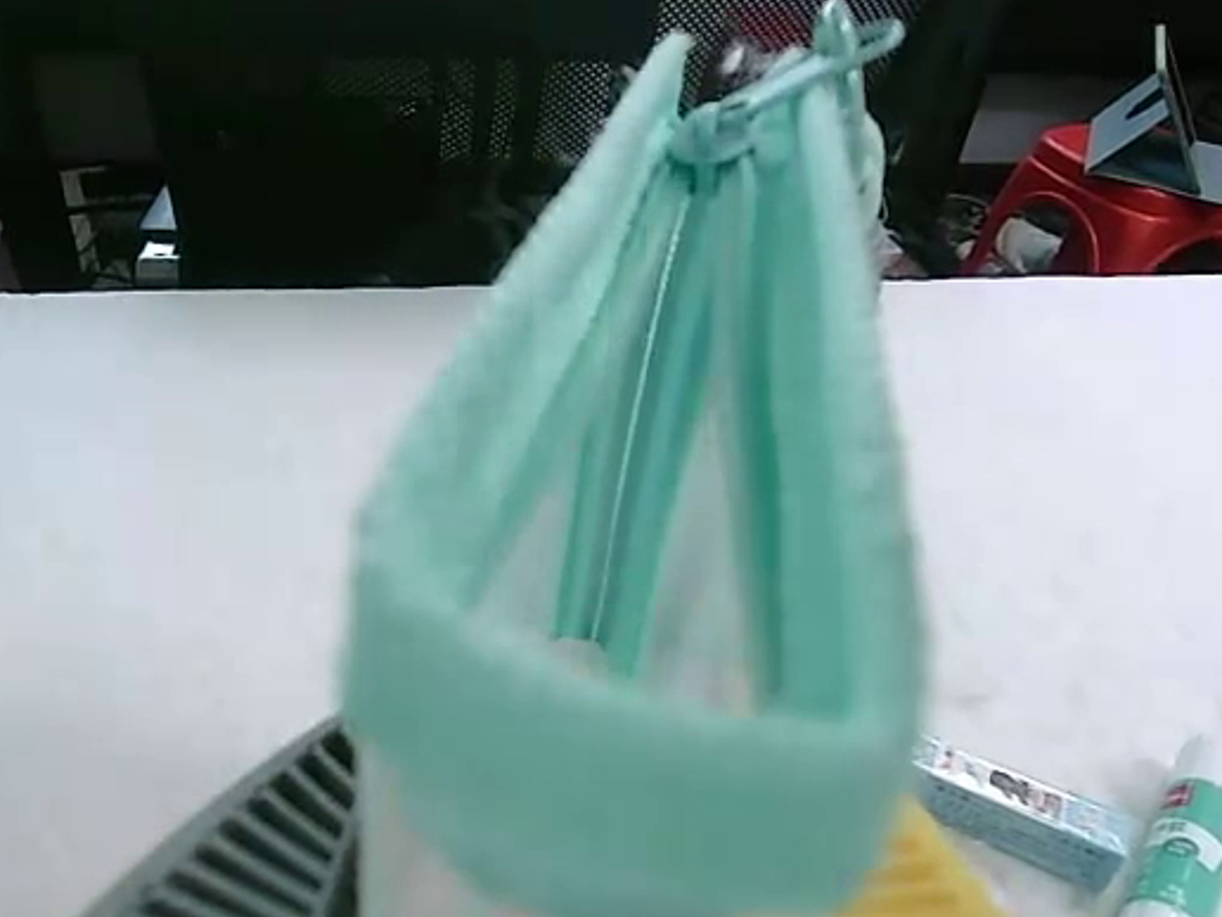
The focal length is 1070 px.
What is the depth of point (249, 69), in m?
0.557
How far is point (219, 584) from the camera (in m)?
0.337
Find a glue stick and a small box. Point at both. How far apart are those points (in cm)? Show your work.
Glue stick: at (1180, 868), depth ≈ 26.2 cm
Small box: at (1017, 806), depth ≈ 27.6 cm
Gap in the image plane ≈ 3.6 cm
Depth gap = 27.6 - 26.2 = 1.4 cm
Straight-line distance = √(gap in the image plane² + depth gap²) = √(3.6² + 1.4²) = 3.9 cm
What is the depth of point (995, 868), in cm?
27.8
